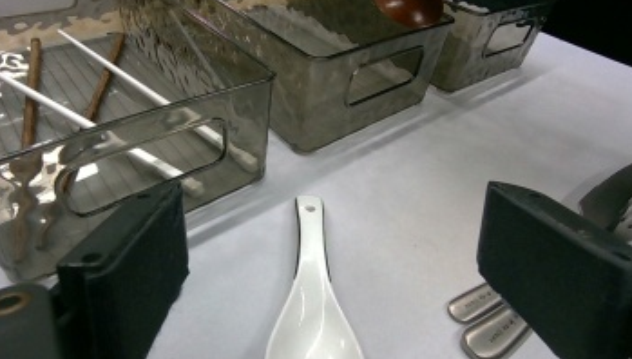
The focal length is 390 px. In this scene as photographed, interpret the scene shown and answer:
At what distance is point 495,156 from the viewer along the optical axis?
0.316m

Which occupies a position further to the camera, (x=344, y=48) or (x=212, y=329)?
(x=344, y=48)

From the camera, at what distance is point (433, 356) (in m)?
0.188

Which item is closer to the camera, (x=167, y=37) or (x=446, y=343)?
(x=446, y=343)

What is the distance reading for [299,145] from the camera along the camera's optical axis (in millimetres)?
281

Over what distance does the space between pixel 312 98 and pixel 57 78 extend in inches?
8.77

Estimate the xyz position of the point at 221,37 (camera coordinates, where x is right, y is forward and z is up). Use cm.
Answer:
(-5.8, 24.0, 8.8)

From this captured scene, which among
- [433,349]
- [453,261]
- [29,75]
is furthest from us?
[29,75]

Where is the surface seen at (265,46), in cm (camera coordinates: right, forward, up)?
(-3.4, 26.0, 8.9)

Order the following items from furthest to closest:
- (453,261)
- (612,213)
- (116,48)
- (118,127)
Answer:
(116,48), (612,213), (453,261), (118,127)

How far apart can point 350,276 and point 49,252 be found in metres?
0.149

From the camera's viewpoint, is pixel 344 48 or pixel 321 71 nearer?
pixel 321 71

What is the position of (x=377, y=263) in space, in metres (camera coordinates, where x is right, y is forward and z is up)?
(0.034, 0.223, -0.048)

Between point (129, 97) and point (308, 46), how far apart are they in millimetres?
197

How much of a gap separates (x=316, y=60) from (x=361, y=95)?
0.123m

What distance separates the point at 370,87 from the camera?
0.360 metres

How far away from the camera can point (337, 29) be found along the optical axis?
1.396 feet

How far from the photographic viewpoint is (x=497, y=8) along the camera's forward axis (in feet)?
1.480

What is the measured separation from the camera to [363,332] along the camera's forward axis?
19.2cm

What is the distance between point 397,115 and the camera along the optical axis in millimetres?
342

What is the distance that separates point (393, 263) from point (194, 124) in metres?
0.133

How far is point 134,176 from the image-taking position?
9.64 inches

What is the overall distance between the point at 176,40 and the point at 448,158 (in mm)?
226
